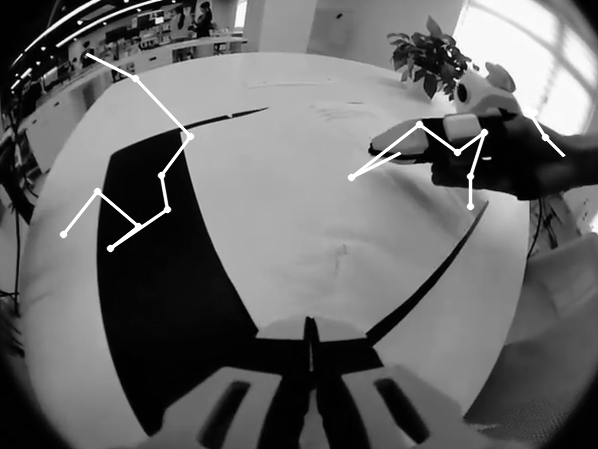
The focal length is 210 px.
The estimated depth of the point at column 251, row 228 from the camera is 15.9 centimetres.
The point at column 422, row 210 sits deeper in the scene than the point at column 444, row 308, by 5.2 centimetres.
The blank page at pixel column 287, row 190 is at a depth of 18.6 centimetres.
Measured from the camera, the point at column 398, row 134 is 15.1 centimetres away.
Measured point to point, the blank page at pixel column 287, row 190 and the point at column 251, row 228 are 5.0 centimetres apart.
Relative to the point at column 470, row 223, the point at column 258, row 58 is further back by 42.3 centimetres.
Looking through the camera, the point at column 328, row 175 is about 20.5 centimetres away.
